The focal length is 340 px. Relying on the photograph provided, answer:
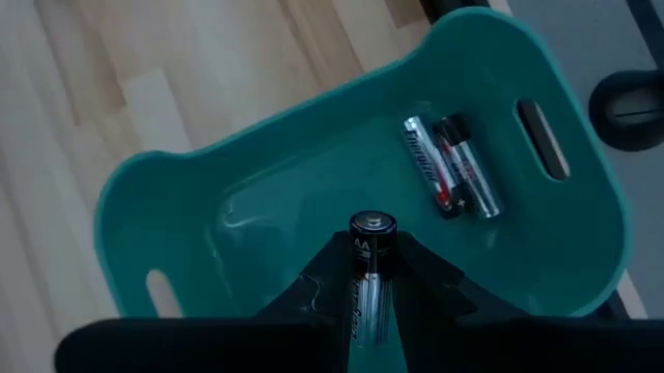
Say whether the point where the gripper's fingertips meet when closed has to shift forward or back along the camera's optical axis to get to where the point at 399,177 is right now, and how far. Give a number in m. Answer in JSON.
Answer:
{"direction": "forward", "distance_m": 0.050}

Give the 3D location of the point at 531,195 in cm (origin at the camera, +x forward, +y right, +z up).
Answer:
(13.3, 7.8, -0.2)

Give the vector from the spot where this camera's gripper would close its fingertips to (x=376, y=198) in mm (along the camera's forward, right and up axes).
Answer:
(50, 9, 14)

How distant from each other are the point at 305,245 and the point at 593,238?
0.363 ft

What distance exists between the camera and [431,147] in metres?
0.150

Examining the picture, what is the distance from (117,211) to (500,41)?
0.136 metres

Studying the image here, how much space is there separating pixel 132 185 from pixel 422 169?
0.376 ft

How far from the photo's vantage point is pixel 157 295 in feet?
0.522

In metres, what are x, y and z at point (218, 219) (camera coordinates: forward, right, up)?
(0.158, -0.054, -0.014)

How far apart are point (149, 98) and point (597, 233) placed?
19.5 cm

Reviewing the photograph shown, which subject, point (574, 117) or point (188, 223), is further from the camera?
point (188, 223)

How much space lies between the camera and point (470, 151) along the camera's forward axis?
0.490ft

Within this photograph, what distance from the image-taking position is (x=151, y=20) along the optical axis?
0.169 metres

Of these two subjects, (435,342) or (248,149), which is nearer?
(435,342)

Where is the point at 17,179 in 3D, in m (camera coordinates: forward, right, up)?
(0.163, -0.155, 0.005)

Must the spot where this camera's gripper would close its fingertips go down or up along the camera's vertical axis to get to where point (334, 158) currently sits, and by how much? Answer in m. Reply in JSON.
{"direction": "up", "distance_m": 0.033}

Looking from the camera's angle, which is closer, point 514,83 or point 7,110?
point 514,83

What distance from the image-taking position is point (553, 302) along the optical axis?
4.70 inches

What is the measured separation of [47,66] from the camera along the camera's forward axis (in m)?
0.167

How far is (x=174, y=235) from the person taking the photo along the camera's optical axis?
0.135 m

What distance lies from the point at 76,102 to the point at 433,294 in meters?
0.189

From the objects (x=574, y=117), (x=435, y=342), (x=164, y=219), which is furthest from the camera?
(x=164, y=219)

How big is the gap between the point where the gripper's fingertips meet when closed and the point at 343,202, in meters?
0.052

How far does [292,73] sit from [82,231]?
5.03 inches

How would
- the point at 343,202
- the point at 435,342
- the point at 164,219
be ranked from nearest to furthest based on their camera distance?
the point at 435,342 → the point at 164,219 → the point at 343,202

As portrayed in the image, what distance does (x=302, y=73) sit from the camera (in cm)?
16.7

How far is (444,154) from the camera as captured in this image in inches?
5.92
